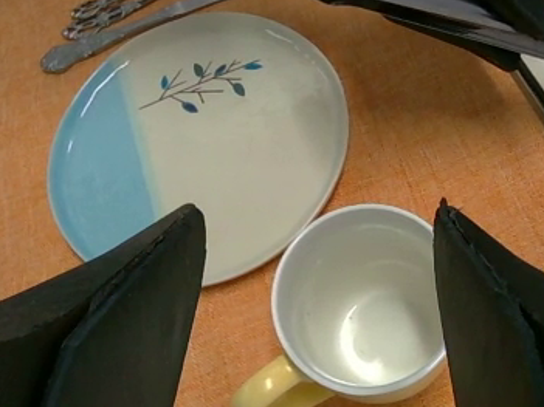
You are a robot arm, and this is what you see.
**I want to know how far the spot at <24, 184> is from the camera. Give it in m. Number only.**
0.444

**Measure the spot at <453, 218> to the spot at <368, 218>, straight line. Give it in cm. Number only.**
14.3

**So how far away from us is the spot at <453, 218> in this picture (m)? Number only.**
0.130

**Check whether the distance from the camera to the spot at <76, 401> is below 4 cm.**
No

